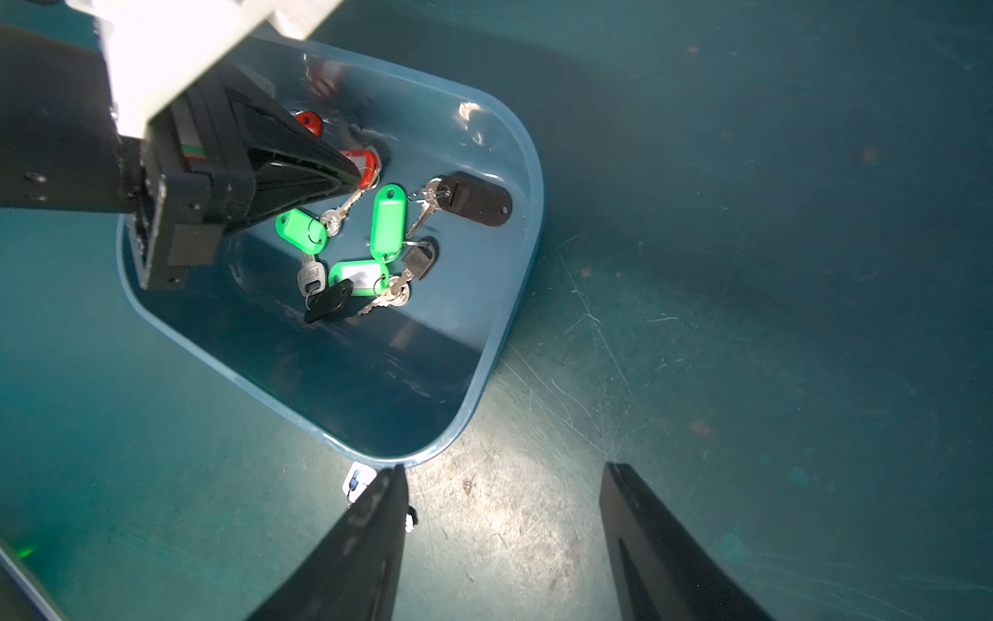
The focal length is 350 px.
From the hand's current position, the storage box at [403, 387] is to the left.
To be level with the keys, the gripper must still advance 16.1 cm.
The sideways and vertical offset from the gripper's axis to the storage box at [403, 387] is 6.3 cm to the left and 5.6 cm down.
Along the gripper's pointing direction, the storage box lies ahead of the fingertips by 11.1 cm.
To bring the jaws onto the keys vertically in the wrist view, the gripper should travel 3.1 cm up.
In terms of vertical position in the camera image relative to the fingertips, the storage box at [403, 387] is further up.
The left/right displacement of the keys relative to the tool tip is 7.5 cm to the left.
